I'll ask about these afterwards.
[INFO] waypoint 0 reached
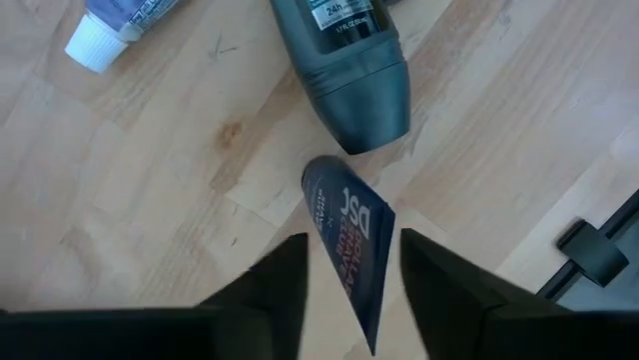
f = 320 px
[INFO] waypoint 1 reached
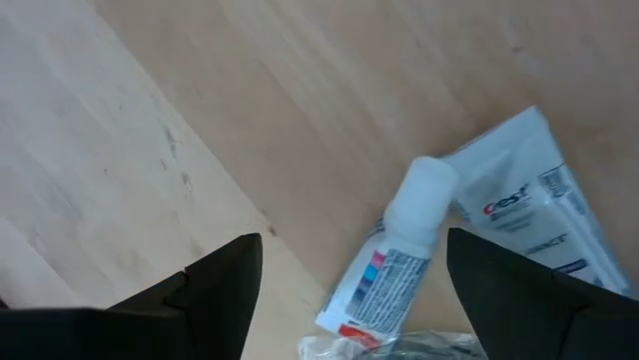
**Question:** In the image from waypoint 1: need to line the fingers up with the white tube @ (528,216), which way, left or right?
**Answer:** right

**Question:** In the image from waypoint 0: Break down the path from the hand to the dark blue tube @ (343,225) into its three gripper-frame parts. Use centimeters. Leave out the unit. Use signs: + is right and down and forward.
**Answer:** -0.3, -0.3, +0.4

